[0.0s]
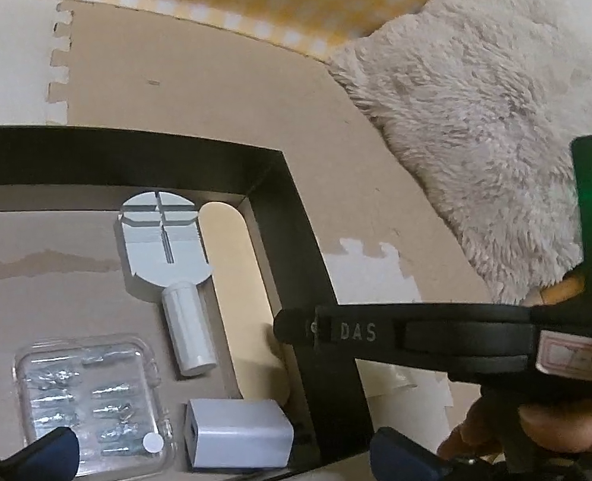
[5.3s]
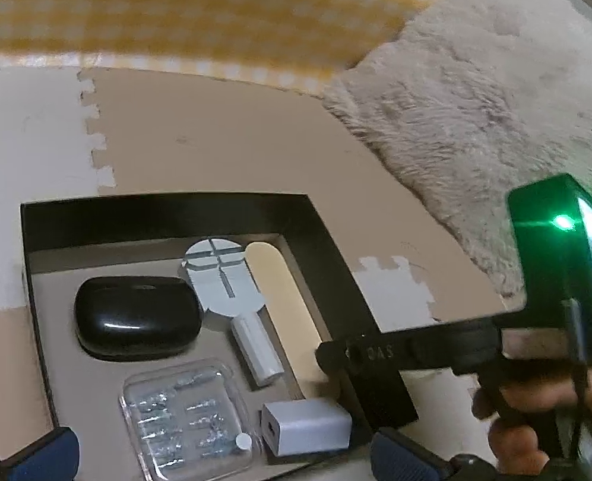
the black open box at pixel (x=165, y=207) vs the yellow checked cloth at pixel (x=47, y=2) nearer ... the black open box
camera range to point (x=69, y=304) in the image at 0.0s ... 21.3 centimetres
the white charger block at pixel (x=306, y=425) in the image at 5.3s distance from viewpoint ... 24.2 centimetres
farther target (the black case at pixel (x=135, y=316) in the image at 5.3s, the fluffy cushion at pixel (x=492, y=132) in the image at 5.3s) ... the fluffy cushion
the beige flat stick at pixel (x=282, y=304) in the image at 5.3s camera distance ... 32.2 centimetres
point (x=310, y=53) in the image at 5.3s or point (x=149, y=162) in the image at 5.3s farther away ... point (x=310, y=53) in the image at 5.3s
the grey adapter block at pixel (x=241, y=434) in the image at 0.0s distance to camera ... 18.7 centimetres
